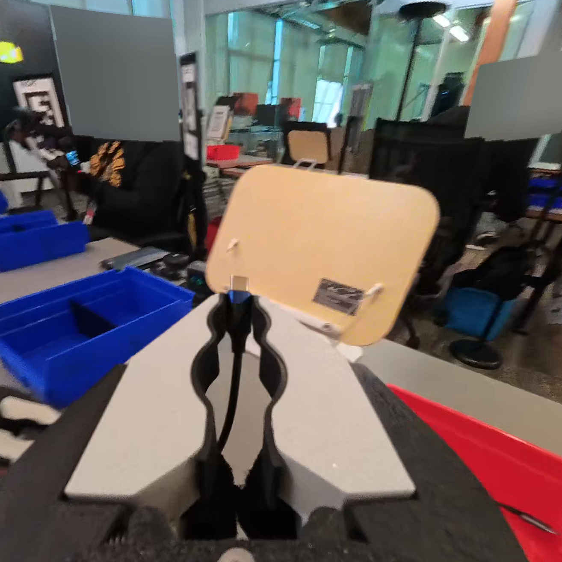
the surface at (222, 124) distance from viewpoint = 3.69 m
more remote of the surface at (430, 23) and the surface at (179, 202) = The surface at (430, 23)
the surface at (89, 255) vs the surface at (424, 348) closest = The surface at (89, 255)
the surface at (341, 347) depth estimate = 0.70 m
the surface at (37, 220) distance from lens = 1.13 m
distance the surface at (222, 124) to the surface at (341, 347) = 3.50 m
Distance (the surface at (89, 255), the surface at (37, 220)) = 0.26 m
